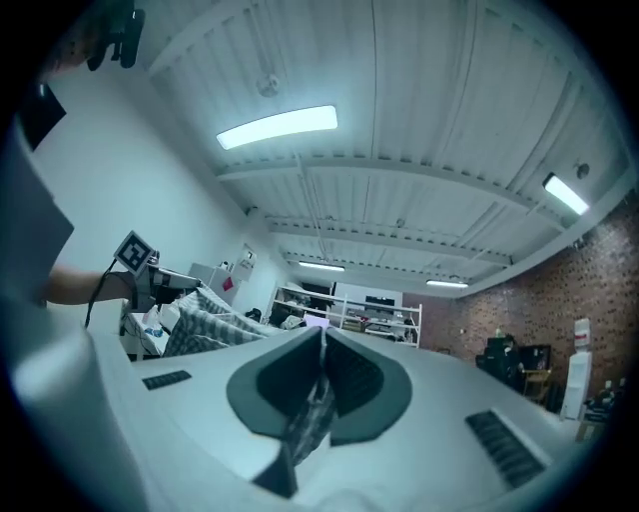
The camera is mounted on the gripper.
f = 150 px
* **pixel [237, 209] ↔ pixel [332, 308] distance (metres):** 4.23
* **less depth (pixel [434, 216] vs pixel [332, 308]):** pixel [434, 216]
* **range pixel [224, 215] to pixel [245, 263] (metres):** 0.89
